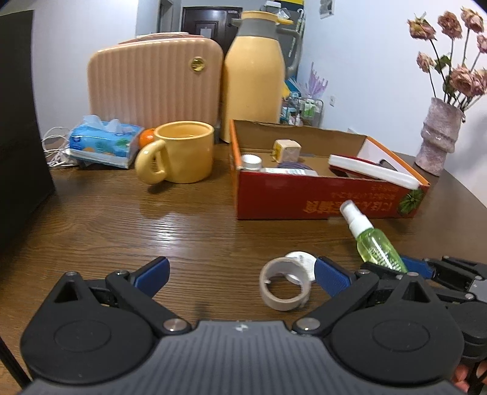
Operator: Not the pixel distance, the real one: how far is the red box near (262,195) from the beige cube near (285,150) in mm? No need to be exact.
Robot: 180mm.
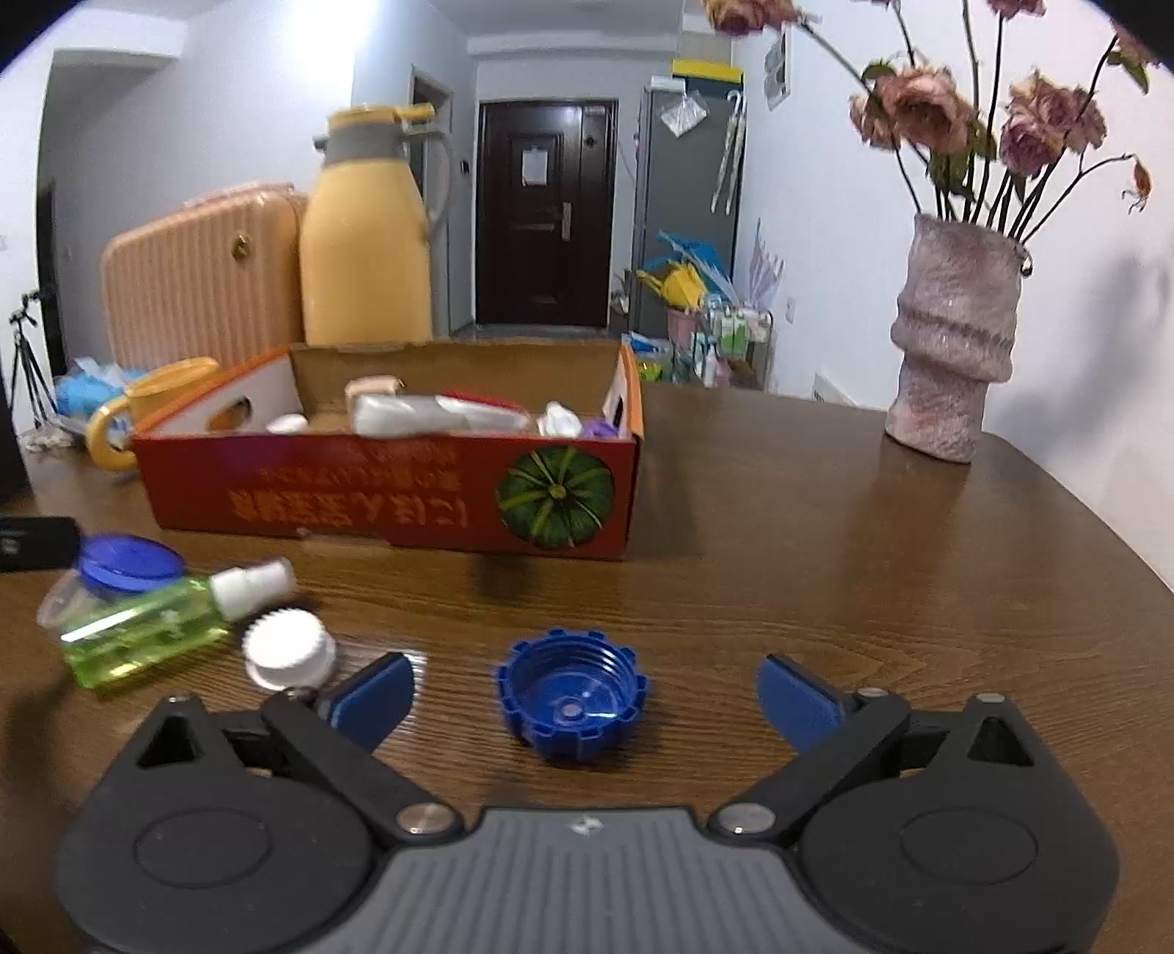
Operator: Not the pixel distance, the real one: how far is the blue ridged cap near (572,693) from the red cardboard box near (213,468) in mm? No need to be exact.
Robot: 245mm.
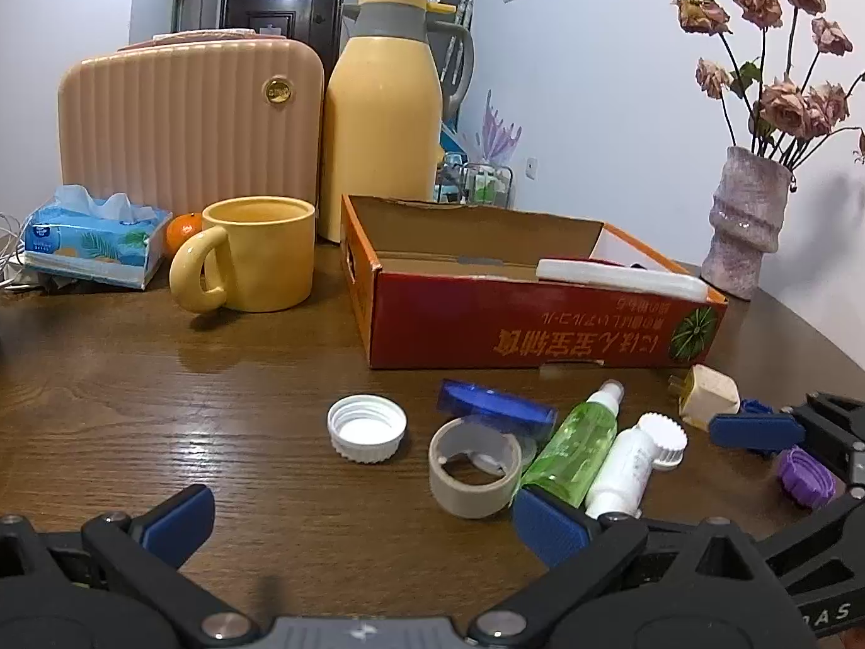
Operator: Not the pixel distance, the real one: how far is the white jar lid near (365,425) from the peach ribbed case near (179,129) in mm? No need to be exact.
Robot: 386mm.
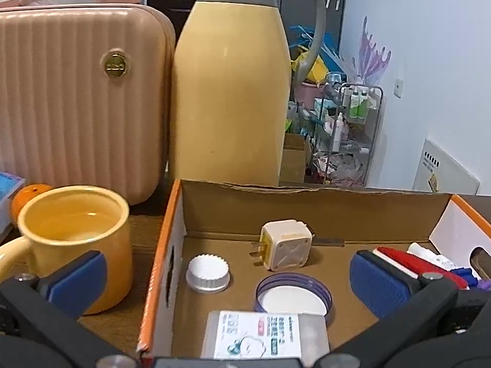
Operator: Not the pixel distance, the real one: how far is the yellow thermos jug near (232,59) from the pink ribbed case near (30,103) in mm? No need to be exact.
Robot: 228mm.
